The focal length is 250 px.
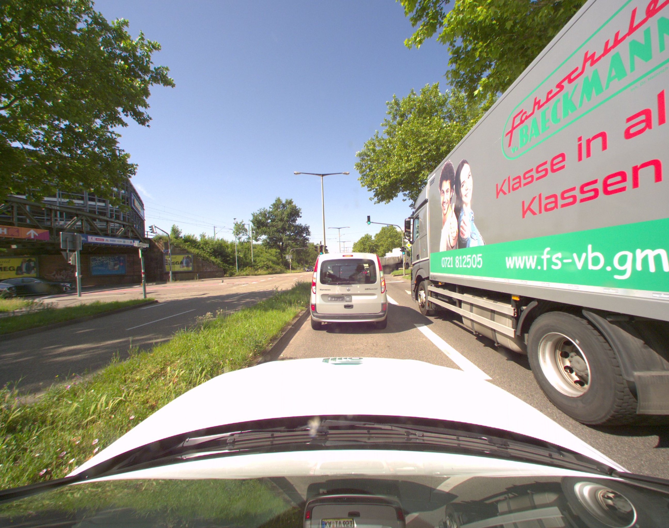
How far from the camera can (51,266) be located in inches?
1257

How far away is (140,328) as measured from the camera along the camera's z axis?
7027mm

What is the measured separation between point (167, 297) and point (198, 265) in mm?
26837

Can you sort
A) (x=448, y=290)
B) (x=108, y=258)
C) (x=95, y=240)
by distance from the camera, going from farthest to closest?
(x=108, y=258)
(x=95, y=240)
(x=448, y=290)

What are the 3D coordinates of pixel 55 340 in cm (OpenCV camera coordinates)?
(-711, 194, 628)

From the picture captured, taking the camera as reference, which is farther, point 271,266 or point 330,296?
point 271,266

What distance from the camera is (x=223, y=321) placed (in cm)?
523

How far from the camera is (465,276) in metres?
4.51

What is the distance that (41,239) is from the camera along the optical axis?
24579 mm

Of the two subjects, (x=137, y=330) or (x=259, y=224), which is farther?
(x=259, y=224)

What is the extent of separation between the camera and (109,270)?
34698 mm

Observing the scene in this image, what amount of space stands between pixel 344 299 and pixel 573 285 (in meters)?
3.66

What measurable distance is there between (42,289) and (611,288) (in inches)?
1349

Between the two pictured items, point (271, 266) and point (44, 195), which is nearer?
point (44, 195)

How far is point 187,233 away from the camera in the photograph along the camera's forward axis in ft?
143

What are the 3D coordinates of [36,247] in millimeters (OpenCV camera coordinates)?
(-35505, -1749, 29327)

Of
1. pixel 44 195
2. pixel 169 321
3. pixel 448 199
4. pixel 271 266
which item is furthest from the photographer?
pixel 271 266

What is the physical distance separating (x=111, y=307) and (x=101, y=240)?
28.0 meters

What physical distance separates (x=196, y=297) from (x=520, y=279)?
54.0ft

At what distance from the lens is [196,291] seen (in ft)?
65.5

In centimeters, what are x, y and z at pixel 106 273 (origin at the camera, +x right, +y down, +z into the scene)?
(-3213, 145, 3453)

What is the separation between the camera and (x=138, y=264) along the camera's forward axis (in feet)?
120

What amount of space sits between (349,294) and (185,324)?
5037 mm
